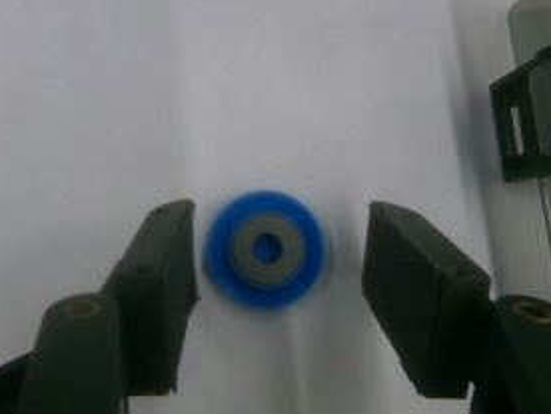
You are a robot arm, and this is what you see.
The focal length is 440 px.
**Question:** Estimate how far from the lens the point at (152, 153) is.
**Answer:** around 0.12 metres

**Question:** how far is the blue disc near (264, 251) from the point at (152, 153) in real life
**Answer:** around 0.04 metres

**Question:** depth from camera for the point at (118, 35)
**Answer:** around 0.12 metres

